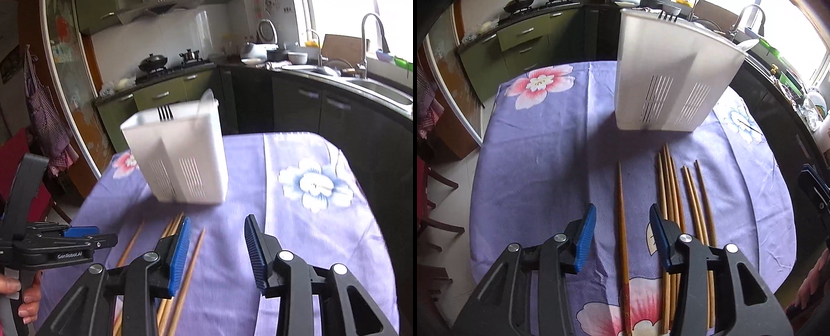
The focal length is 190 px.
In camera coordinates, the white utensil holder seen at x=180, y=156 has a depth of 0.260 m.
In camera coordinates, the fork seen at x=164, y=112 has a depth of 0.287 m.
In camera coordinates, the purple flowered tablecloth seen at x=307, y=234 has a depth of 0.223 m.
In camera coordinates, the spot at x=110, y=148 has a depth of 1.765 m.
